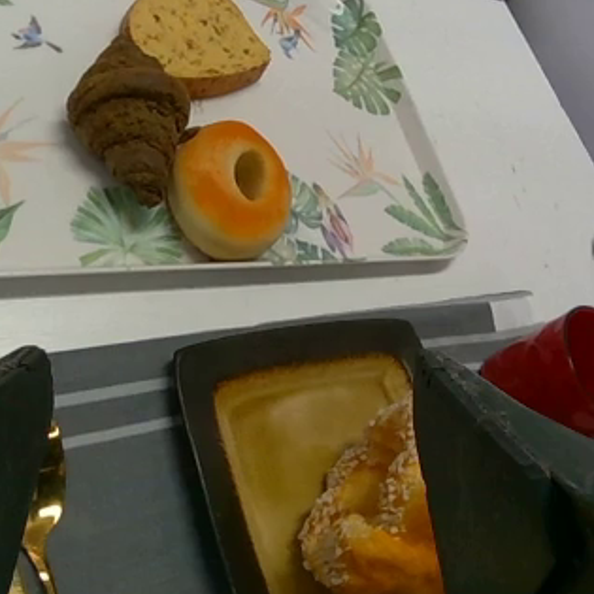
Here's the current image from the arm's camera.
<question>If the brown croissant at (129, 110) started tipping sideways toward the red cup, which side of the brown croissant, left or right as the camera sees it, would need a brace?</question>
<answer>right</answer>
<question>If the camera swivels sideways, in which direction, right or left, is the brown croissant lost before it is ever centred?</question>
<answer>right</answer>
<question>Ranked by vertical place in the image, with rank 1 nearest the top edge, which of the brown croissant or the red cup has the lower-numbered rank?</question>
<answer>the brown croissant</answer>
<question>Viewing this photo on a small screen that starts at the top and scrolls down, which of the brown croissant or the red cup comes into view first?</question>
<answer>the brown croissant</answer>
